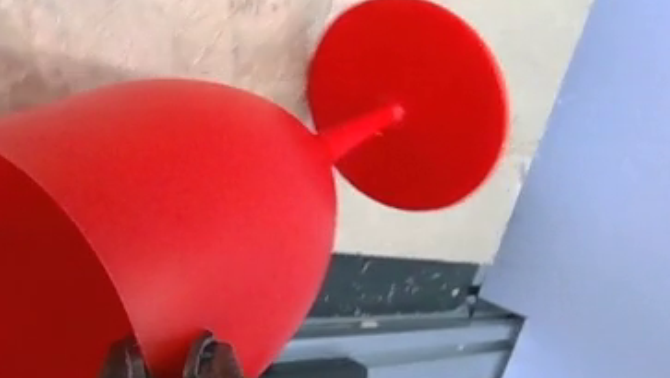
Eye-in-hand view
Query: Estimate the distance between the camera and the spot at [240, 65]. In millimeters, please.
Result: 265 millimetres
Query: Depth-wise, which is further back, the spot at [148, 345] or the spot at [436, 54]?
Result: the spot at [436, 54]
Query: Say the depth of the spot at [124, 187]. In millimeters, please.
Result: 139 millimetres
